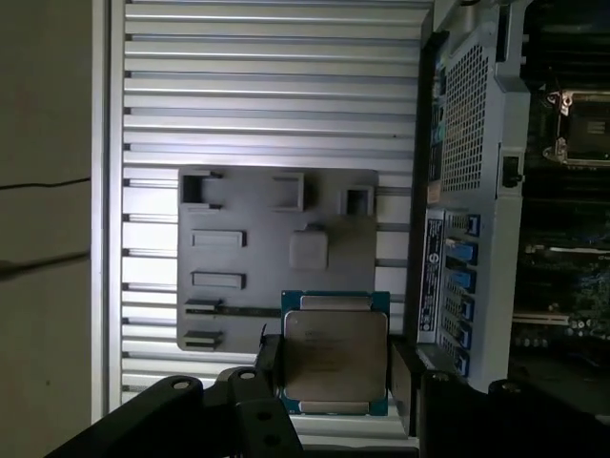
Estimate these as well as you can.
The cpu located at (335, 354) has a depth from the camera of 156 mm.
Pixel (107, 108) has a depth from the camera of 420 mm.
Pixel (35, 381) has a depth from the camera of 1319 mm.
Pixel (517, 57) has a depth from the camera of 248 mm.
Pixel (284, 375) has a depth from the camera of 157 mm.
